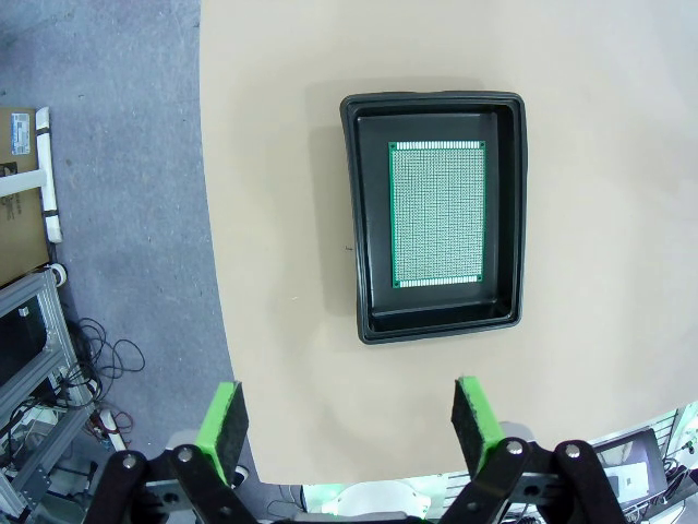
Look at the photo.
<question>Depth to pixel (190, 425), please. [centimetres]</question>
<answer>144.7 centimetres</answer>
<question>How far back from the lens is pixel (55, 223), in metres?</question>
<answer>1.126 metres</answer>
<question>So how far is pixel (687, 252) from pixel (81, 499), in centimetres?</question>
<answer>250.3 centimetres</answer>
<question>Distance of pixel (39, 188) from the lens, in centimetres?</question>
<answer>108.7 centimetres</answer>
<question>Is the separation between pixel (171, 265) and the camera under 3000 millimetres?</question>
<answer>yes</answer>
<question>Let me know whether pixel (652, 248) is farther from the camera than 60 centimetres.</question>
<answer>no</answer>
